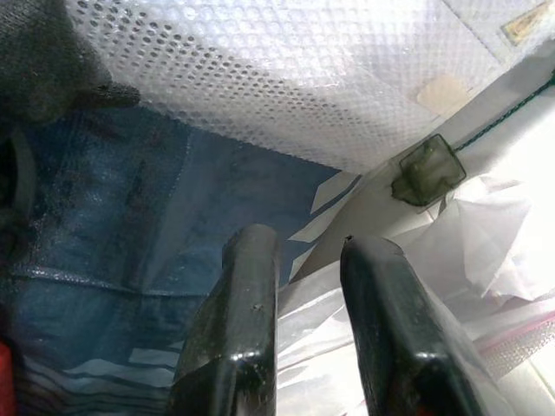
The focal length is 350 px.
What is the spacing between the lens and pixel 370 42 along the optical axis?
0.253m

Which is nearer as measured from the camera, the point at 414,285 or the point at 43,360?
the point at 414,285

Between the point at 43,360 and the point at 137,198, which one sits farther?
the point at 43,360

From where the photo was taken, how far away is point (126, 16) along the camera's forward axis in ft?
0.647

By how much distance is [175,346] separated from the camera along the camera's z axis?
1.580ft

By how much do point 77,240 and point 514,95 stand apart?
523 mm

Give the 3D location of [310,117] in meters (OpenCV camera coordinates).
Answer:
(0.028, -0.079, 0.300)

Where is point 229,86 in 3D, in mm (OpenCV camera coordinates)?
(-35, -88, 251)

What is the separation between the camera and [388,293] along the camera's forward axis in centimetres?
6.7

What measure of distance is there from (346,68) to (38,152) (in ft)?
0.792

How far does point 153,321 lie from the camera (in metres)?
0.422

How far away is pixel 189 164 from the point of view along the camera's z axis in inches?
11.90

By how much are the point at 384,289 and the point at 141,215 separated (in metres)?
0.290

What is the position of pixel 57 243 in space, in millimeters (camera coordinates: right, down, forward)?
(-197, 30, 312)

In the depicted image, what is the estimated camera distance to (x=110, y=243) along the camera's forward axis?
327 millimetres

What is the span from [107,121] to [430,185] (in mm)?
419

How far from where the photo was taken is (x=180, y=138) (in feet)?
0.921

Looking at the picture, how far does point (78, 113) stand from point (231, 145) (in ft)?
0.384

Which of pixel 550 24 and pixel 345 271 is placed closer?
pixel 345 271

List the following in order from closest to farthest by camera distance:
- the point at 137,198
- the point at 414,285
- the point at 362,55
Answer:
the point at 414,285
the point at 362,55
the point at 137,198

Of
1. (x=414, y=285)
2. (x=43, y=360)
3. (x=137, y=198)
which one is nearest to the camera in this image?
(x=414, y=285)

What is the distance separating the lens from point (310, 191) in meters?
0.416

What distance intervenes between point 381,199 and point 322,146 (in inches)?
9.36
